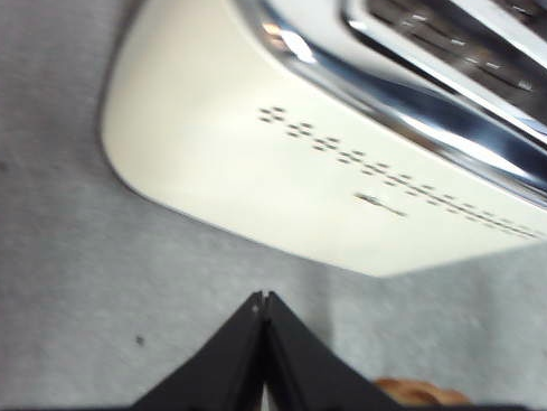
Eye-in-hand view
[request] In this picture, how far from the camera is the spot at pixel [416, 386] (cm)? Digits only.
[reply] 29.7
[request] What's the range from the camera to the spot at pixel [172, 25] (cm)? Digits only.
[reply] 20.3
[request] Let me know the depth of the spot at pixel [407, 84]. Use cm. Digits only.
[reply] 18.9
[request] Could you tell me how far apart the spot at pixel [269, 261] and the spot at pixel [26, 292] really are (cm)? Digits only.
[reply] 15.4
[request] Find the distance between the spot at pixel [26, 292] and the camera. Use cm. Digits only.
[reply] 26.8
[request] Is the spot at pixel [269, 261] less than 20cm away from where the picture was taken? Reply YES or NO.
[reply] NO
